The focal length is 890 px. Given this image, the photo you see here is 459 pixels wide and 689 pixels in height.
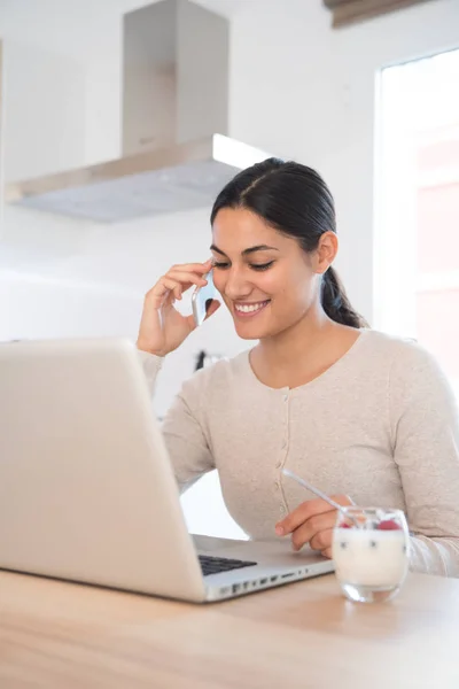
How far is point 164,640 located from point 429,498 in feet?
2.45

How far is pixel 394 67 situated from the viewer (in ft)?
9.18

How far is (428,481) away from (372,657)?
0.73 metres

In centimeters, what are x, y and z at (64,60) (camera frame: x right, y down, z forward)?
(-66, -114, 359)

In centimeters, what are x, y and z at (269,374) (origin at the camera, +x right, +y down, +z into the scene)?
(8, 6, 170)

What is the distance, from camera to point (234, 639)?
771 mm

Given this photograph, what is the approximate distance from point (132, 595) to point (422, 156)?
7.68ft

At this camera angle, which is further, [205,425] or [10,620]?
[205,425]

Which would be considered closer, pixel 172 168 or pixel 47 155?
pixel 172 168

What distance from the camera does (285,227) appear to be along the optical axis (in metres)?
1.60

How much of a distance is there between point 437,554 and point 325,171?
184 centimetres

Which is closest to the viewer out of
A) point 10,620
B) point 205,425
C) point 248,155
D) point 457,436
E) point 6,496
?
point 10,620

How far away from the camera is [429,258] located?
2945 mm

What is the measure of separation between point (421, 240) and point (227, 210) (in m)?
1.49

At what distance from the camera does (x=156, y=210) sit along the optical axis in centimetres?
338

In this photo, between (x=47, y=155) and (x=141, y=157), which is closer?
(x=141, y=157)

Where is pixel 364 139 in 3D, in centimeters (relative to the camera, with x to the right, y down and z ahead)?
(43, -65, 282)

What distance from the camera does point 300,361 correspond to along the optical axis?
1674mm

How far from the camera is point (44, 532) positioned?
1.00 meters

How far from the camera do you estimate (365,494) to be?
154 centimetres

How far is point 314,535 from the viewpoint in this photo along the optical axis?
1.14 metres

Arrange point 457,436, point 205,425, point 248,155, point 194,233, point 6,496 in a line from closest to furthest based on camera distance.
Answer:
point 6,496 < point 457,436 < point 205,425 < point 248,155 < point 194,233

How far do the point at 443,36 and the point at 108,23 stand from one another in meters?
1.49
